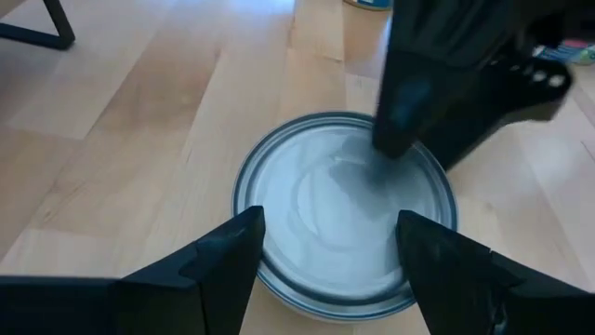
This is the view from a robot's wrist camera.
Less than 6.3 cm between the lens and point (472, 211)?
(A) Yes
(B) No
B
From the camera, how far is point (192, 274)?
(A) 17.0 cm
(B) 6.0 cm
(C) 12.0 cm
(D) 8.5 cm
B
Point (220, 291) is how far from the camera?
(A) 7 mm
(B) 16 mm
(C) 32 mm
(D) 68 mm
D
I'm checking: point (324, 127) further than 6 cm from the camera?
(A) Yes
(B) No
A
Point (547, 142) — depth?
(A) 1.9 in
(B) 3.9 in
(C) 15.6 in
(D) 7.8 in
D
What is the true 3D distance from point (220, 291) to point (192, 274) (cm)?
1.1 cm
